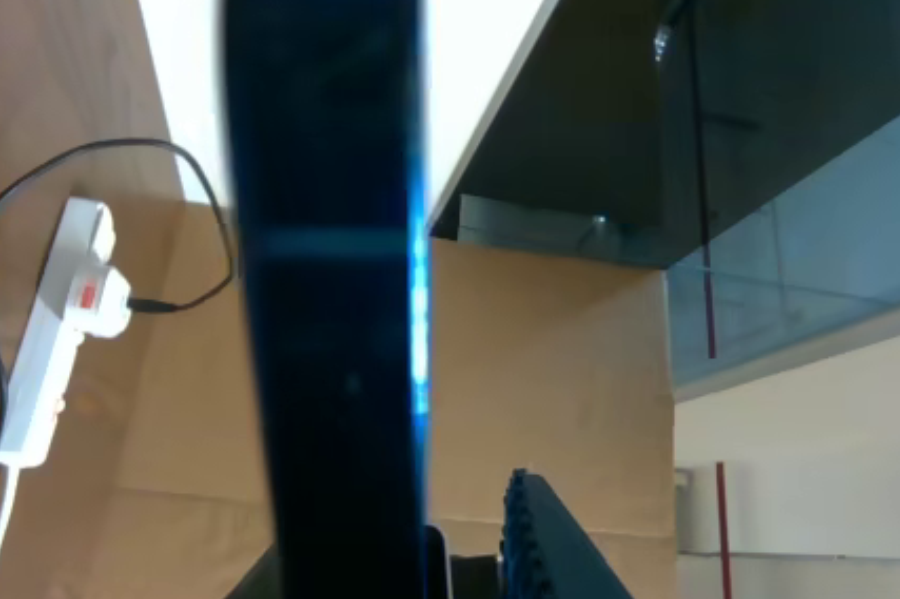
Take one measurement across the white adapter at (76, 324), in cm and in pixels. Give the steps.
Actual span ≈ 20.6 cm
Edges: (32, 466), (111, 213)
Apparent span = √((111 − 32)² + (466 − 213)²) = 265 px
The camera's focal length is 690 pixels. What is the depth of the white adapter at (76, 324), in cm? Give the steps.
Depth = focal length × actual span / apparent span = 690 × 20.6 / 265 = 53.6 cm
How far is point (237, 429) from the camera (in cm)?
92.0
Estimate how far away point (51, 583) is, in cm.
67.7
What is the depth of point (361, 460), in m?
0.06
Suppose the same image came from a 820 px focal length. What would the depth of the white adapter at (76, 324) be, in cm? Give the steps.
Depth = focal length × actual span / apparent span = 820 × 20.6 / 265 = 63.7 cm
